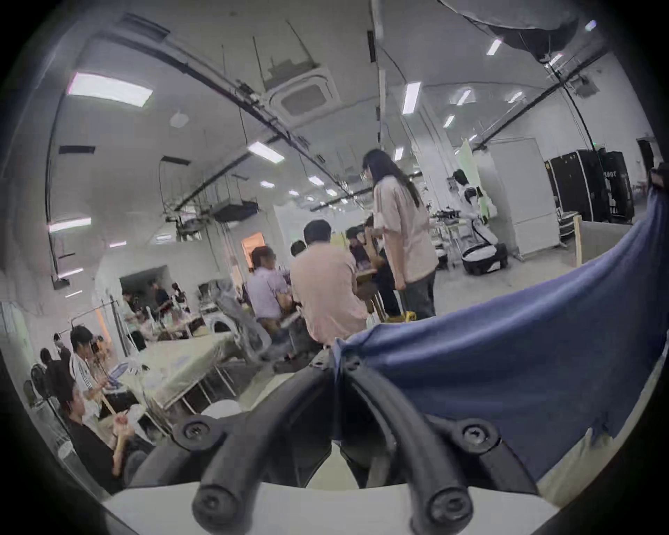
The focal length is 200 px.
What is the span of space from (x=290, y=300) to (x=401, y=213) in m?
1.095

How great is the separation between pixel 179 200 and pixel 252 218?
8.426 feet

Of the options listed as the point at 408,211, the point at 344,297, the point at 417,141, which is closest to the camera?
the point at 408,211

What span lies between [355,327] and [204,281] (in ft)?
21.297

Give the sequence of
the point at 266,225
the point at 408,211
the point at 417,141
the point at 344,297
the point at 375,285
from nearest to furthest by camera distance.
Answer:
the point at 408,211 → the point at 344,297 → the point at 375,285 → the point at 417,141 → the point at 266,225

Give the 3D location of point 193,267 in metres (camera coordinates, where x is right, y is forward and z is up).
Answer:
(-4.712, 5.562, 0.021)

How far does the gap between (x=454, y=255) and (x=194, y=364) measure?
4171 mm

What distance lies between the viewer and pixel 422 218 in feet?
3.521

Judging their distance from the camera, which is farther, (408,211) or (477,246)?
(477,246)

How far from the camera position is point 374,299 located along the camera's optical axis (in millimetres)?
1886

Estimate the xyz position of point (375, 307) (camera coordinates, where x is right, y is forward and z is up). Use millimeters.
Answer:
(396, 1906, -389)

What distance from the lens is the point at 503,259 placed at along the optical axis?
84.61 inches

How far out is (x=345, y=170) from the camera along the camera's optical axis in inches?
232.18

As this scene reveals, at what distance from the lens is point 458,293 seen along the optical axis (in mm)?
2210

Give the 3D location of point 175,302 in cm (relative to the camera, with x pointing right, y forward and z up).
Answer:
(-423.4, 412.8, -91.2)

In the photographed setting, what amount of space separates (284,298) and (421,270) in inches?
41.98

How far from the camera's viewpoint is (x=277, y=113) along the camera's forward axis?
2.285 metres

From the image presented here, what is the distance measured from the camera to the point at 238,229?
6334 mm

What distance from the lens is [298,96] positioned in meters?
2.058

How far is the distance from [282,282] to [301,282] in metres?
0.405

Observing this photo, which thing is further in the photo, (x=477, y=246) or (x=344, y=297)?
(x=477, y=246)

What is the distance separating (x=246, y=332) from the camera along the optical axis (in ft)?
4.637

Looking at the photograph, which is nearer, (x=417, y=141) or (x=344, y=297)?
(x=344, y=297)
